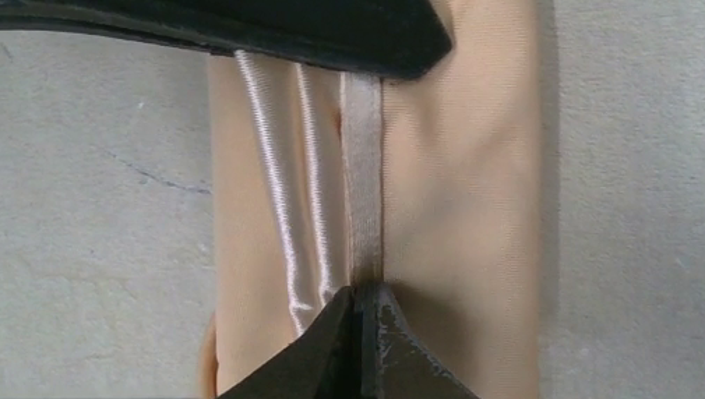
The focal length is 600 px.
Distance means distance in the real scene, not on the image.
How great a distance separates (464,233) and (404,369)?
0.173 feet

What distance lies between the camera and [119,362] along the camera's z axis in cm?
19.5

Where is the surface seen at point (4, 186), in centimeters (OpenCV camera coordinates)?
(-10.5, -0.4, 19.0)

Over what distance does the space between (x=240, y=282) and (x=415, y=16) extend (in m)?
0.08

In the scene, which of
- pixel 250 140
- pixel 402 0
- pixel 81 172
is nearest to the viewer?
pixel 402 0

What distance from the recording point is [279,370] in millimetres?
94

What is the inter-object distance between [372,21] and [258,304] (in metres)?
0.08

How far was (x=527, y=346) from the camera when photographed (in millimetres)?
142

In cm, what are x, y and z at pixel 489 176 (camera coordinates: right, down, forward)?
(3.1, -0.5, 13.3)

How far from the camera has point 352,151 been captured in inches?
5.50

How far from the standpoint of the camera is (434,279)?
14.2 cm

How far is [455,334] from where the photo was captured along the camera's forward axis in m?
0.14

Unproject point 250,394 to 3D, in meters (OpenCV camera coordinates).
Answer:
(-0.014, 0.027, 0.084)

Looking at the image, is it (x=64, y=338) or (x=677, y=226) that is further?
(x=64, y=338)

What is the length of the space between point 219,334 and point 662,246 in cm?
11.8

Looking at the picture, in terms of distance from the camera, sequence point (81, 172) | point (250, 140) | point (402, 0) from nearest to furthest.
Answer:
point (402, 0) → point (250, 140) → point (81, 172)

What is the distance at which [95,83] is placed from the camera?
17.0 centimetres

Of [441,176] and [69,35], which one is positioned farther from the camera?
[69,35]

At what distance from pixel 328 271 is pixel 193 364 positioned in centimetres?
6.5

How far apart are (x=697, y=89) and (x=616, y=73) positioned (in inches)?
0.67

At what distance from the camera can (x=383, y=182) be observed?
14.0cm

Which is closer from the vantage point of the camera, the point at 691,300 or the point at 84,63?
the point at 691,300

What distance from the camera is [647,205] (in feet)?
0.43
